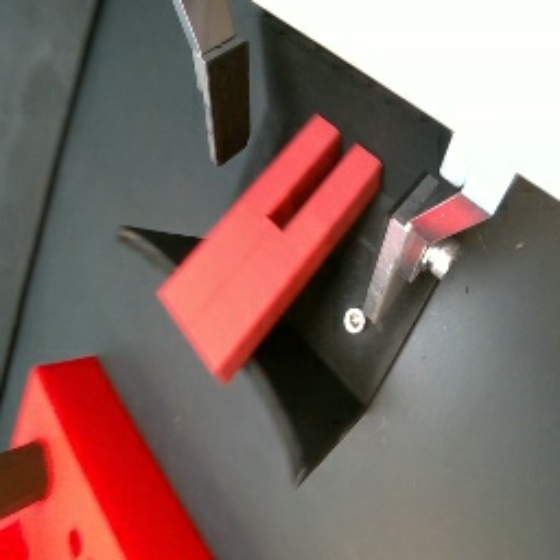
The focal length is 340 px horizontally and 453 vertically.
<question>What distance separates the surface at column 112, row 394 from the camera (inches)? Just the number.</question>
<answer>11.2</answer>
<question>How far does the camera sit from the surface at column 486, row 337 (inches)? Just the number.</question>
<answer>5.9</answer>
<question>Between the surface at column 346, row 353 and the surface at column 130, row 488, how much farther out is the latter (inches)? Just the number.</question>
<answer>2.4</answer>
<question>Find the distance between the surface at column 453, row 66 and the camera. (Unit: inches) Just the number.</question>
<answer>2.6</answer>
